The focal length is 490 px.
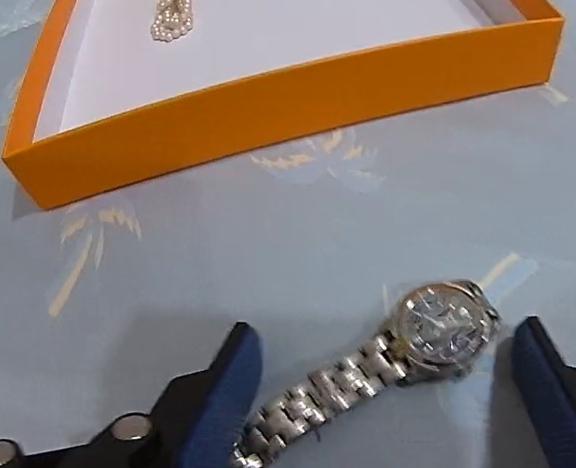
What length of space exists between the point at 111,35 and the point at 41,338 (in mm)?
164

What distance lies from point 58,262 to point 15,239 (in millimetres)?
27

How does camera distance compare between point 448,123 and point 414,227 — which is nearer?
point 414,227

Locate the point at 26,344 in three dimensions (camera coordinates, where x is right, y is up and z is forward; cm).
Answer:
(-8.6, -3.6, 14.2)

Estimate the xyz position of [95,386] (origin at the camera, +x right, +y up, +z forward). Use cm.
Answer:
(-5.7, -4.4, 13.1)

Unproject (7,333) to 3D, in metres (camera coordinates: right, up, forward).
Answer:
(-0.096, -0.034, 0.145)

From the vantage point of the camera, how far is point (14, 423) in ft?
0.417

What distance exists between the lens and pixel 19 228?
0.558ft

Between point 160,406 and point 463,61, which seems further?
point 463,61

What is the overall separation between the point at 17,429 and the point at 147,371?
0.049 metres

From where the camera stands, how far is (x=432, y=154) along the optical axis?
15.6 centimetres

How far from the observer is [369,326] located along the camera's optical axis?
0.419ft

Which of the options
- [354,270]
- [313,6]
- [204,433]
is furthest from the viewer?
[313,6]

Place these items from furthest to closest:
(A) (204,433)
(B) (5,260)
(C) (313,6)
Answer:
(C) (313,6), (B) (5,260), (A) (204,433)

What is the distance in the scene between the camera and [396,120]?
168 mm

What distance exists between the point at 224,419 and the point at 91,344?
62 mm

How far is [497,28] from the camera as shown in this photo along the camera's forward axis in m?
0.143

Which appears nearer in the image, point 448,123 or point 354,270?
point 354,270

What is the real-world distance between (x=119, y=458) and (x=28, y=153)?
0.374 feet

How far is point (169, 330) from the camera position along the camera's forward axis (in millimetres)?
137

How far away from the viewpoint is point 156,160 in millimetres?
165

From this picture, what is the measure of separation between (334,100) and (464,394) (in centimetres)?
10.0

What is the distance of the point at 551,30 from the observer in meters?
0.146
